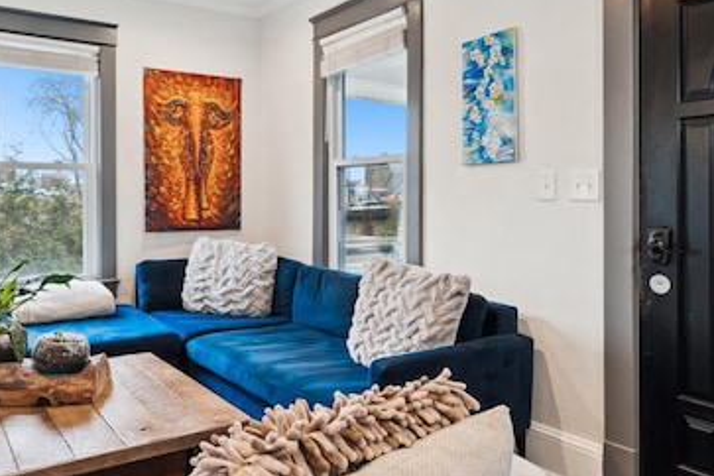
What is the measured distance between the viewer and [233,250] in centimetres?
377

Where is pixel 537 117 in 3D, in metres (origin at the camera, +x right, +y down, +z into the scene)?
(0.77, -0.53, 2.69)

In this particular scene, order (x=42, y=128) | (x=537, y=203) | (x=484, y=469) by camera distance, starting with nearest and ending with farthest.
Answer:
(x=484, y=469), (x=537, y=203), (x=42, y=128)

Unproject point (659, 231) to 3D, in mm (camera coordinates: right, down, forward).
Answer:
(1074, -33, 2314)

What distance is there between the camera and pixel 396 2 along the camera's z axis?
10.8ft

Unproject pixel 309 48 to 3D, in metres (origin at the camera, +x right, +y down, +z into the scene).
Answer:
(-0.33, -1.30, 3.98)

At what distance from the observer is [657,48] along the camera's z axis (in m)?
2.29

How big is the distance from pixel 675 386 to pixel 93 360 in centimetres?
209

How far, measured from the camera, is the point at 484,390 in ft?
8.03

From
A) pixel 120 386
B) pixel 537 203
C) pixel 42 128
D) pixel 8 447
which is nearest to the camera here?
pixel 8 447

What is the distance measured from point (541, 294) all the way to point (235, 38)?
2.95 meters

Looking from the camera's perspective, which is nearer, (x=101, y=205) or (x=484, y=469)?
(x=484, y=469)

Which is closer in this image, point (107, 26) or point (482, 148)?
point (482, 148)

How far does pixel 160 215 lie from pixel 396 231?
5.52 feet

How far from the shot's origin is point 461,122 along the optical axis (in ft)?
9.84

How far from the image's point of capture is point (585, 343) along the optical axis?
8.43 ft

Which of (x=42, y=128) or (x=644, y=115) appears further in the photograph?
(x=42, y=128)

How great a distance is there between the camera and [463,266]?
9.98 feet

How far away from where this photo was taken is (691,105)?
2226mm

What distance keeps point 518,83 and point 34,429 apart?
92.3 inches

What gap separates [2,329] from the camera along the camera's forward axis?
6.54 ft

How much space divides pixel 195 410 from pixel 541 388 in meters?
1.55

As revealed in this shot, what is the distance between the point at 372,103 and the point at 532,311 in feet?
5.28
